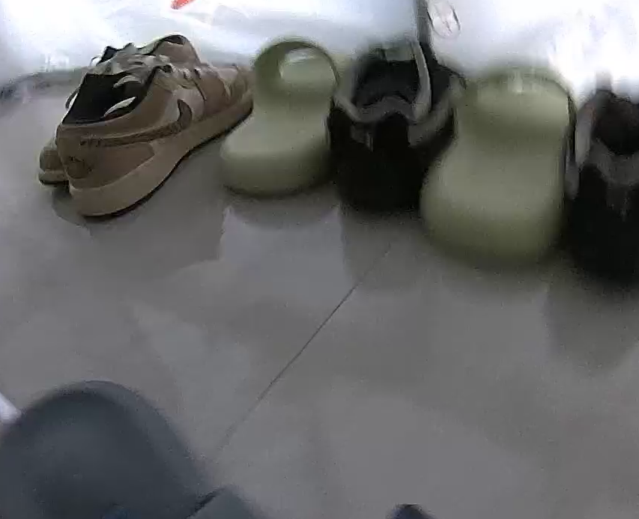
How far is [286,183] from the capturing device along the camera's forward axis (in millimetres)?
421

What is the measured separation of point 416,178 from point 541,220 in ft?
0.283

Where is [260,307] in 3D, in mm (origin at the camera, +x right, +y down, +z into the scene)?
(-35, 28, 328)

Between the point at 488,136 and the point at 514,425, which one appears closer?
the point at 514,425

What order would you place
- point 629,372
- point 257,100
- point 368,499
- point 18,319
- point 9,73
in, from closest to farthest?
1. point 368,499
2. point 629,372
3. point 18,319
4. point 257,100
5. point 9,73

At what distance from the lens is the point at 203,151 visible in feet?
1.674

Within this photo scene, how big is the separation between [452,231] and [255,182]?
15.8 cm

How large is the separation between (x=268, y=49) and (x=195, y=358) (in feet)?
1.082

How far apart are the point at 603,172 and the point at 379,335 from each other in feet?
0.555

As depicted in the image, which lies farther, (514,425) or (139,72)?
(139,72)

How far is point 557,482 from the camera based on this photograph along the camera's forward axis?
0.225 m

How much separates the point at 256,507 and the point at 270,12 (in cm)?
56.8

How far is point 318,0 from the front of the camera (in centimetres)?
57.7

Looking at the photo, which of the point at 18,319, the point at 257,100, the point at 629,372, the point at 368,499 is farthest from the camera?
the point at 257,100

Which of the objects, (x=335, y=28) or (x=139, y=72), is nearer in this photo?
(x=139, y=72)

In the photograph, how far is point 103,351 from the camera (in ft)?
1.000

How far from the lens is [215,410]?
0.876ft

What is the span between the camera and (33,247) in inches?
16.04

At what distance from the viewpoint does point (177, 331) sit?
1.035 feet

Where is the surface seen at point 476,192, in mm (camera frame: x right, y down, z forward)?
(105, -48, 363)

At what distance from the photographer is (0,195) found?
1.632 feet

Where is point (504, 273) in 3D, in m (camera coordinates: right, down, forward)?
(0.118, 0.005, 0.343)

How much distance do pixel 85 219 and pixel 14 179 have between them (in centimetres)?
16.7
